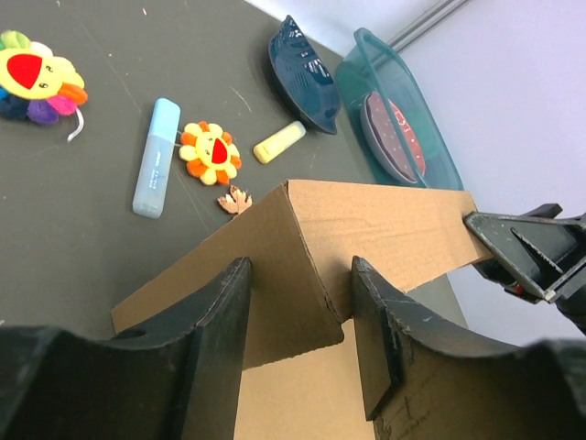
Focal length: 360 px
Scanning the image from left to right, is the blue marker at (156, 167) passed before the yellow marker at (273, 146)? yes
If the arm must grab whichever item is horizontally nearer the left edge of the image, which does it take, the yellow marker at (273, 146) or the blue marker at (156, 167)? the blue marker
